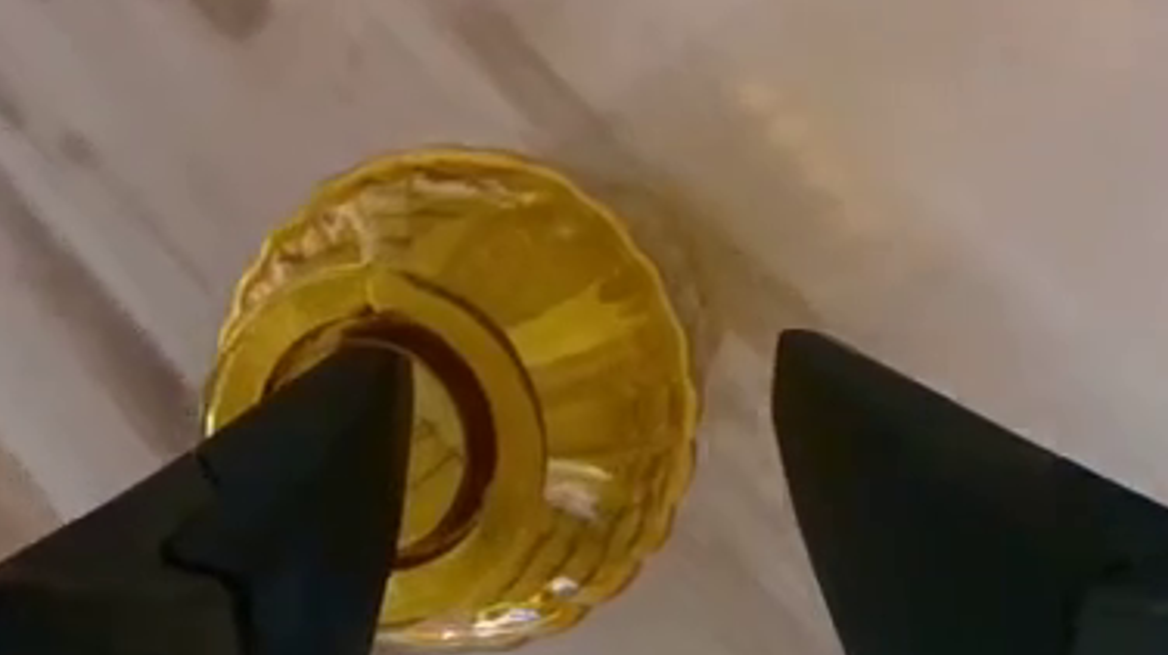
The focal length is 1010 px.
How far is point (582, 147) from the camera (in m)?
0.186
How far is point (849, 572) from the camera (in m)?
0.088
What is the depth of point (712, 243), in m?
0.181
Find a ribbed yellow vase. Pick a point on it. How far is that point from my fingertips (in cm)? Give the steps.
Where the fingertips would meet: at (609, 377), depth ≈ 11.0 cm
Ribbed yellow vase: at (451, 256), depth ≈ 10.6 cm
Forward = object depth - fingertip depth = 10.6 - 11.0 = -0.4 cm
Right of the fingertips ≈ -1.7 cm
Down from the fingertips ≈ -1.3 cm
Total distance = sqrt(forward^2 + right^2 + down^2) = sqrt((-0.4)^2 + (-1.7)^2 + (-1.3)^2) = 2.2 cm
